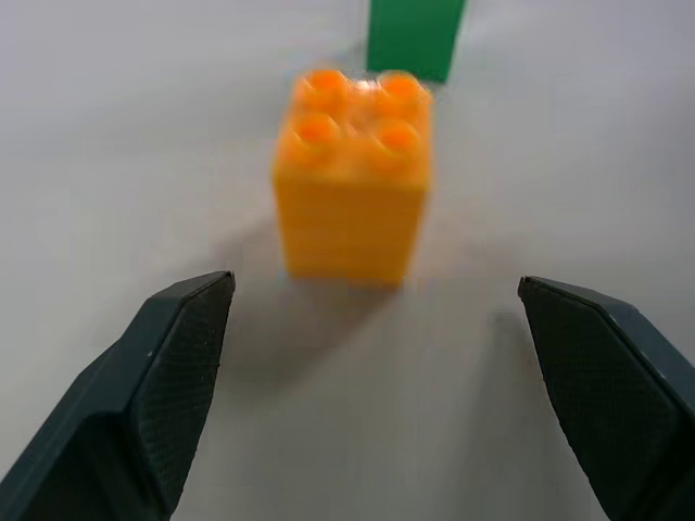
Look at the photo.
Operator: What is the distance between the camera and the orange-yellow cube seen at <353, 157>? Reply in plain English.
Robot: The depth of the orange-yellow cube seen at <353, 157> is 8.2 centimetres.
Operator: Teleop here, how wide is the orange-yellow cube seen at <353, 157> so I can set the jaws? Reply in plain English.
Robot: Width-wise, the orange-yellow cube seen at <353, 157> comes in at 3.0 centimetres.
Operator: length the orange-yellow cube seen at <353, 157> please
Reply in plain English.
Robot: In the real world, the longest dimension of the orange-yellow cube seen at <353, 157> is about 4.6 centimetres.
